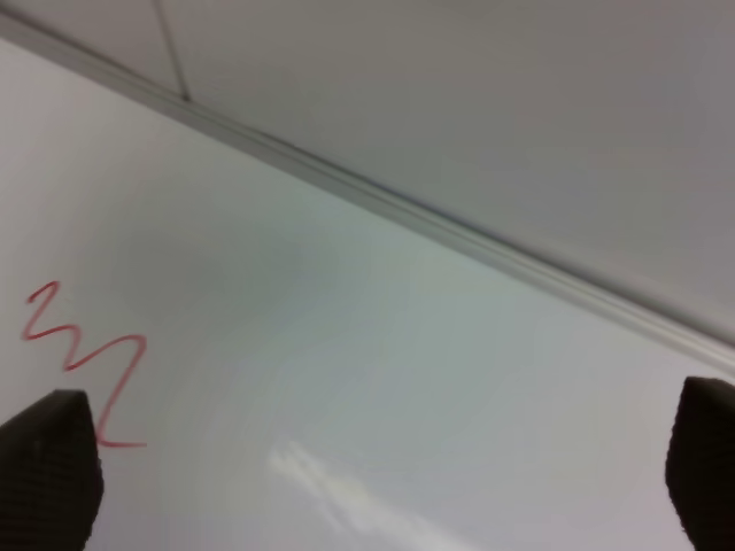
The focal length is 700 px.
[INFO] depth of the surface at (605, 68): 12.4 inches
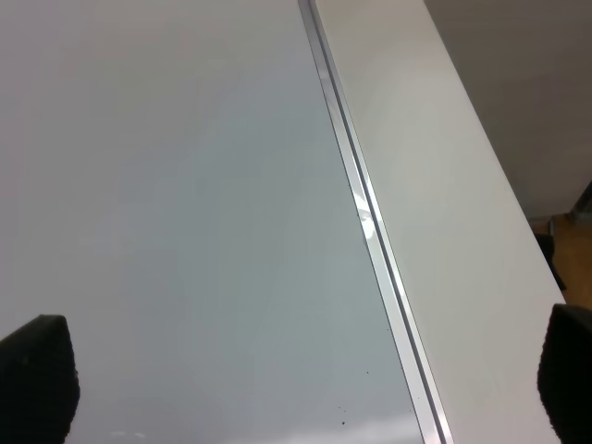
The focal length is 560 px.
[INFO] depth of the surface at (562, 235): 60.6 inches
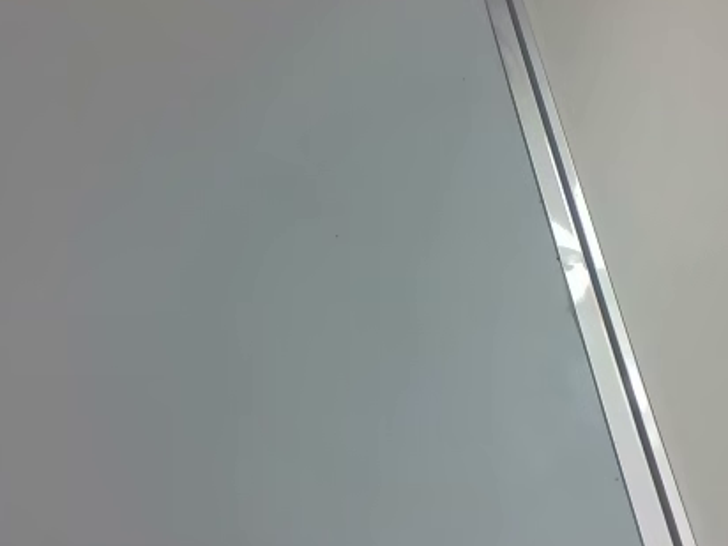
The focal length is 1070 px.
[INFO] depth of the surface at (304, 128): 20.0 inches
